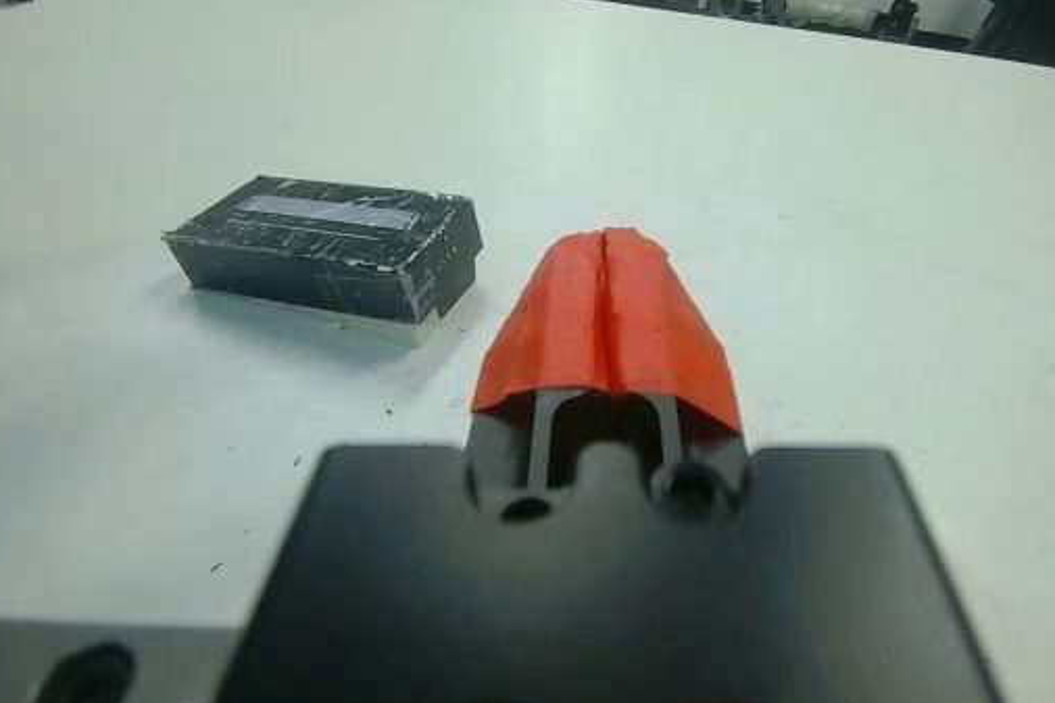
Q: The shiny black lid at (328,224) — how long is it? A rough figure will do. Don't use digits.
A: Twelve centimetres.
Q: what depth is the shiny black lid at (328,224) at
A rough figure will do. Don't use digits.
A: Twenty-five centimetres.
